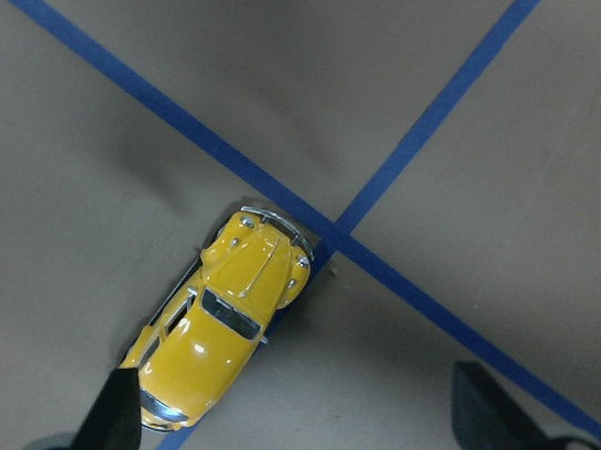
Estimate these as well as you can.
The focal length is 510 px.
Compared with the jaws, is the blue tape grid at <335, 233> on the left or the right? From what I can see, right.
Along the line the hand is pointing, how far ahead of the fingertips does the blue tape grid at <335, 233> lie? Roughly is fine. The blue tape grid at <335, 233>: 8cm.
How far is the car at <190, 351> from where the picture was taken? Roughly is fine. Somewhere near 20cm.
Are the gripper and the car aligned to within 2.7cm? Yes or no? no
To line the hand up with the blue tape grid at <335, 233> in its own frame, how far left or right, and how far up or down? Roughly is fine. Go 3cm right and 3cm up.
